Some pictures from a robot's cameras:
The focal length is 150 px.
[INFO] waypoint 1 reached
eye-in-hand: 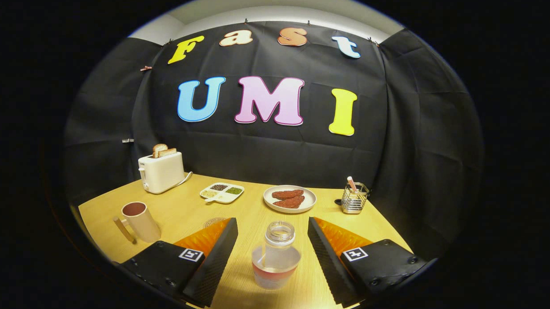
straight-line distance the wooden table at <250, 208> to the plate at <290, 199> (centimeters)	15.0
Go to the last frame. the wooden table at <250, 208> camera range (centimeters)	44.5
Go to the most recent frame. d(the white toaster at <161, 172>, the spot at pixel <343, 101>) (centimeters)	95.6
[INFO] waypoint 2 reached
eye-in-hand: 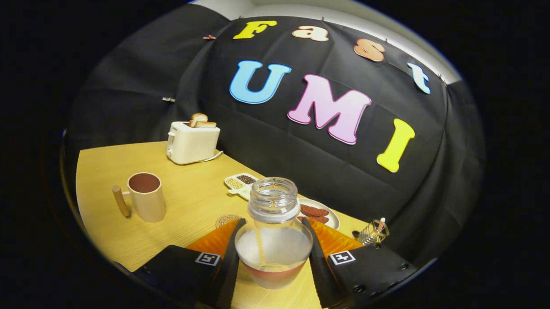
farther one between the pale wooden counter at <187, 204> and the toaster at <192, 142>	toaster
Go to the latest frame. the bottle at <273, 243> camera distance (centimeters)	8.1
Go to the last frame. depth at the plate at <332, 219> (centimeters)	44.1
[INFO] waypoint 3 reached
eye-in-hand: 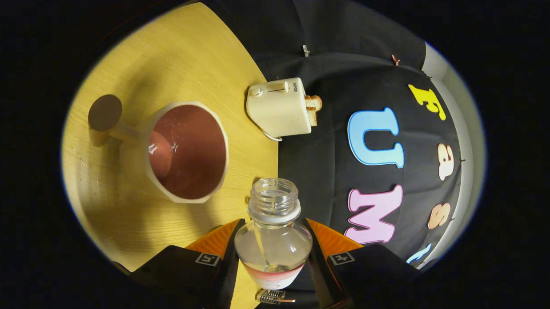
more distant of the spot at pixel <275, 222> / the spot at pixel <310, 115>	spot at pixel <310, 115>
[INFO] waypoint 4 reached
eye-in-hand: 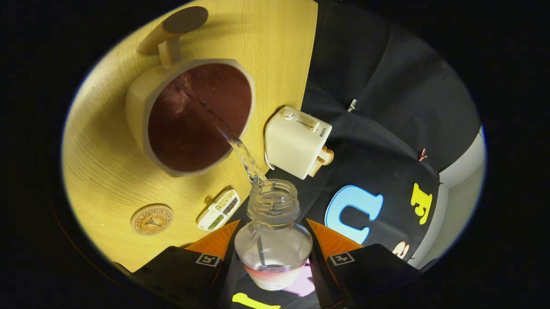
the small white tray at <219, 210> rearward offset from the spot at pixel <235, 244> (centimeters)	25.1
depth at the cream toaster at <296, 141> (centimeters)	35.7
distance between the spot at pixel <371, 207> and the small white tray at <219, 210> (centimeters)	69.3
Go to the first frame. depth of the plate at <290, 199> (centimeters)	50.3
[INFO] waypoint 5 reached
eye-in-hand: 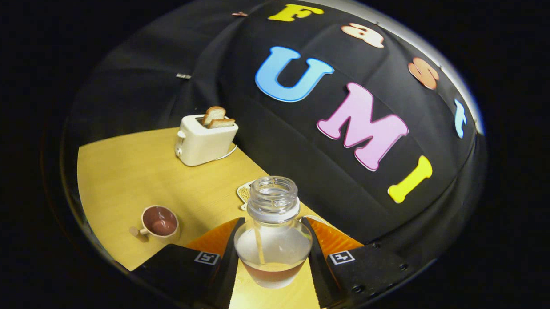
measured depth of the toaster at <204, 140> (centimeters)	41.6
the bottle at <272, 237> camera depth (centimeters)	8.5
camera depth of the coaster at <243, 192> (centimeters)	47.5
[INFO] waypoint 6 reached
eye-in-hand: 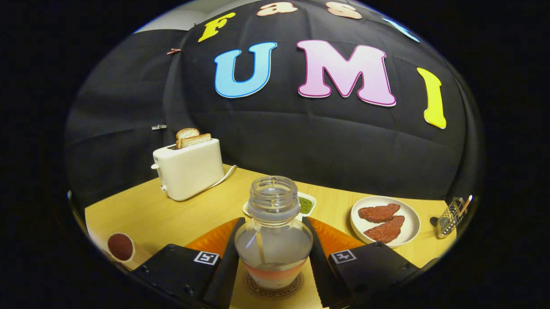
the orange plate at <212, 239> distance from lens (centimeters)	8.9
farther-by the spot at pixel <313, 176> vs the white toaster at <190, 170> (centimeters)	16.3
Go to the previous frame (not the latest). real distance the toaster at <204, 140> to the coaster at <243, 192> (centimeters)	23.9
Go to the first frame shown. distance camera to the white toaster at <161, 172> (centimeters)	45.2
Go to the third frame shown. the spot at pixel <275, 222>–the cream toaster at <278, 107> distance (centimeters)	32.2
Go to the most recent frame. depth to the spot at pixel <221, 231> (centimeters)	10.4
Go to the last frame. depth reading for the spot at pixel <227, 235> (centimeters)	9.9
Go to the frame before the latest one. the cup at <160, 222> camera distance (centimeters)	21.3
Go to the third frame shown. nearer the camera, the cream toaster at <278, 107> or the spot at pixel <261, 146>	cream toaster at <278, 107>
